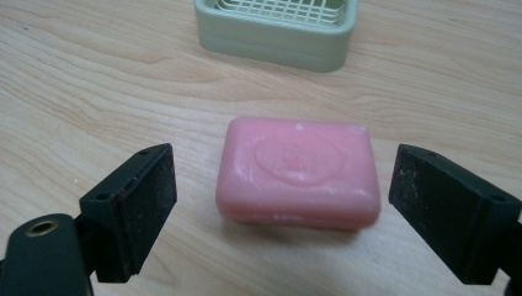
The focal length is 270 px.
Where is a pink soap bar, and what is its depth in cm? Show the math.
Pixel: (298, 176)
Endpoints: (220, 167), (376, 178)
Size in the image = sqrt((376 - 220)^2 + (178 - 167)^2) = 156 px
True size: about 7.4 cm
Distance = focal length * true size / size in the image = 270 * 7.4 / 156 = 12.8 cm
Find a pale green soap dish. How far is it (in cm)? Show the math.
Pixel: (292, 33)
Endpoints: (198, 35), (350, 35)
Size in the image = 350 - 198 = 152 px
True size: about 11.3 cm
Distance = focal length * true size / size in the image = 270 * 11.3 / 152 = 20.1 cm
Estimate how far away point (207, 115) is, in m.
0.181
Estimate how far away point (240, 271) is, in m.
0.129
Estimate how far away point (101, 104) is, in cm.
18.5
